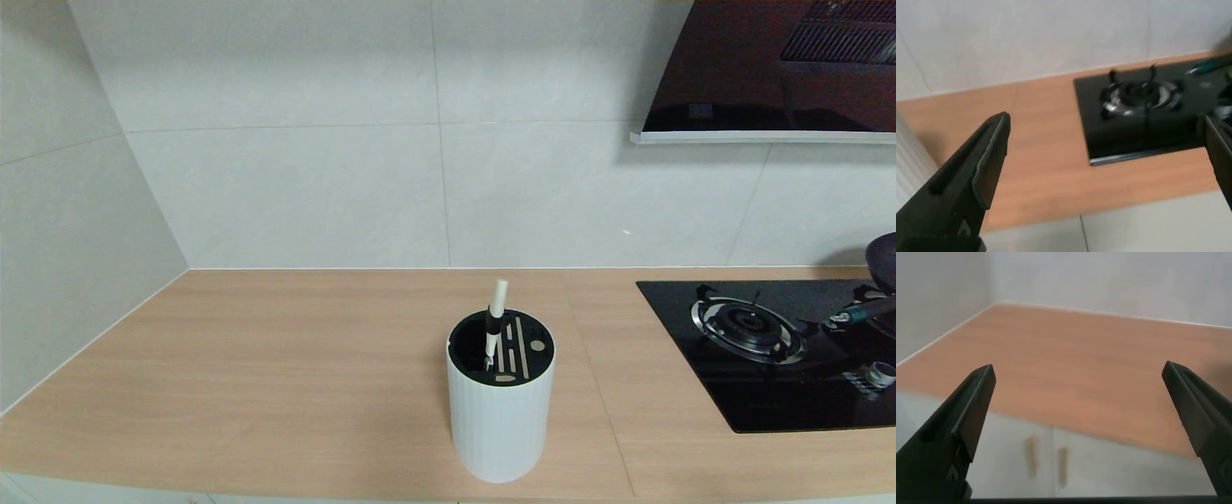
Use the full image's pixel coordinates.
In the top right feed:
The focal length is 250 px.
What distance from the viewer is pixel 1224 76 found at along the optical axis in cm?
67.3

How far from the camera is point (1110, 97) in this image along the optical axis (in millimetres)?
660

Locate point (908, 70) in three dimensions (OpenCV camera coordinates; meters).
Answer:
(-0.521, -0.188, 0.893)

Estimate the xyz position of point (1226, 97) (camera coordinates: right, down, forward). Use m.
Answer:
(0.412, -0.074, 0.599)

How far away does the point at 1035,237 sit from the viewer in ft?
1.574

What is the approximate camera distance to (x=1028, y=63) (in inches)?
35.29

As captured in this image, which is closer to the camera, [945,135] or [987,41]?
[945,135]

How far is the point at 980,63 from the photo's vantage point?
88.6 centimetres

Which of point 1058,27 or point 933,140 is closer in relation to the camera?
point 933,140

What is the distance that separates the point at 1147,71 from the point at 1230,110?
0.284m

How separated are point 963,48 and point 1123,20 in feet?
1.761

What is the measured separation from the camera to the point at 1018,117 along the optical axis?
656 millimetres

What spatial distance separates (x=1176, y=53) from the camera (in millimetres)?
908

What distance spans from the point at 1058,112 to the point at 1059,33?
0.338 meters

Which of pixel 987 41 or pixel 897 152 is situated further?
pixel 987 41

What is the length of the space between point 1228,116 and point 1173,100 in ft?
0.432

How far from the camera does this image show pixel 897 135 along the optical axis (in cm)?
43.9
